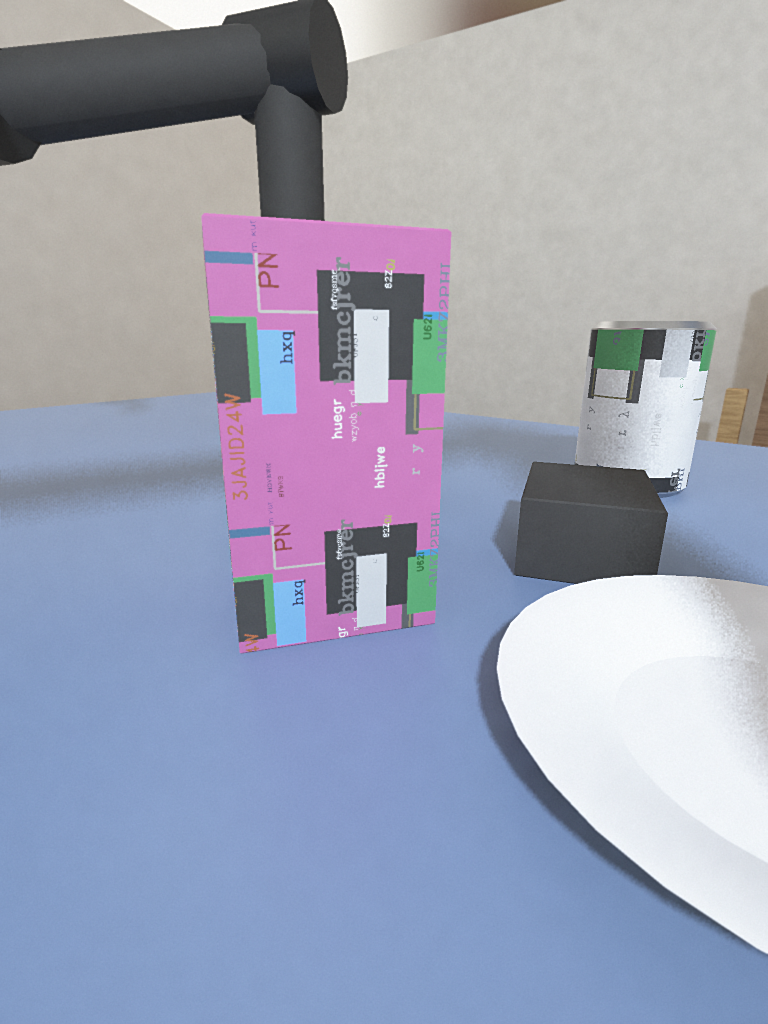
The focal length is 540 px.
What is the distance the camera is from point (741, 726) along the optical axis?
143 millimetres

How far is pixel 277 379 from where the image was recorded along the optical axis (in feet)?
0.514

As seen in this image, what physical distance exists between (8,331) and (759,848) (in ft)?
11.519

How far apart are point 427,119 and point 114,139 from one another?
1.921 meters

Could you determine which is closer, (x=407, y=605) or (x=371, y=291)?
(x=371, y=291)

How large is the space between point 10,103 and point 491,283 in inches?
139.16

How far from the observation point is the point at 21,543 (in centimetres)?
27.3

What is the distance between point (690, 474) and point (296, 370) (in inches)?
14.55

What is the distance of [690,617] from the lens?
18.4 centimetres

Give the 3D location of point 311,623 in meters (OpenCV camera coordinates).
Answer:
(-0.025, 0.038, 0.184)

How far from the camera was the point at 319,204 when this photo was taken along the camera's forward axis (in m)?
0.527

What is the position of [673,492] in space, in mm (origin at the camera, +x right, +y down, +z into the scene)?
(189, -13, 354)

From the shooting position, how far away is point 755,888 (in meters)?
0.093

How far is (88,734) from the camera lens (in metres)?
0.144

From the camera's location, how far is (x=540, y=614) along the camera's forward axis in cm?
17.3

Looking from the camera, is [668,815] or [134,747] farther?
[134,747]

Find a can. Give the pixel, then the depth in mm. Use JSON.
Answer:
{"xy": [645, 398], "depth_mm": 334}

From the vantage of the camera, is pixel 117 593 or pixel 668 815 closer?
pixel 668 815
